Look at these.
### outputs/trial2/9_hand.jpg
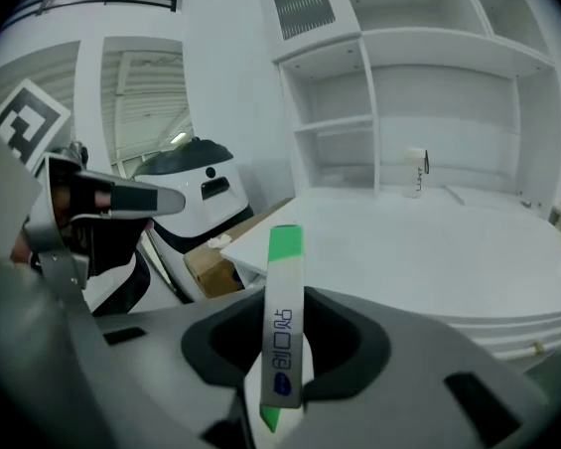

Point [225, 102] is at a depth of eighty-five centimetres.
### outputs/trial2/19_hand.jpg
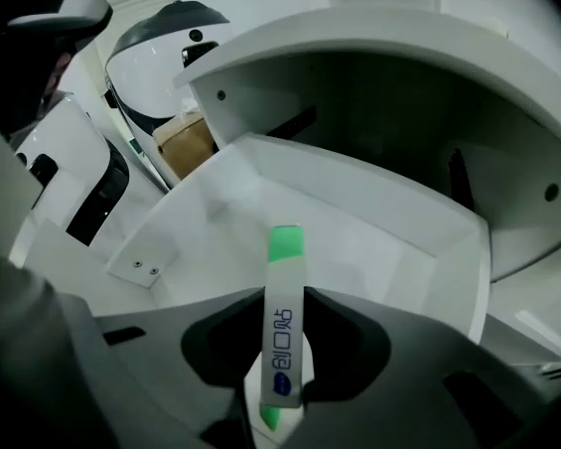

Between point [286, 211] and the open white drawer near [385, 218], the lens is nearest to the open white drawer near [385, 218].
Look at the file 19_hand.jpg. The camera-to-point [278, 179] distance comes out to twenty-five centimetres.
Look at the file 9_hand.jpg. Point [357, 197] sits forty-seven centimetres from the camera.
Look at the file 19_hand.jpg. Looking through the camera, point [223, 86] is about seventeen centimetres away.
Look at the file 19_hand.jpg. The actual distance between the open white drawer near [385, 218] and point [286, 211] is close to fourteen centimetres.
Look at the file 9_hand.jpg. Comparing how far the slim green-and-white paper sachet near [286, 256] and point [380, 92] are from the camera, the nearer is the slim green-and-white paper sachet near [286, 256].
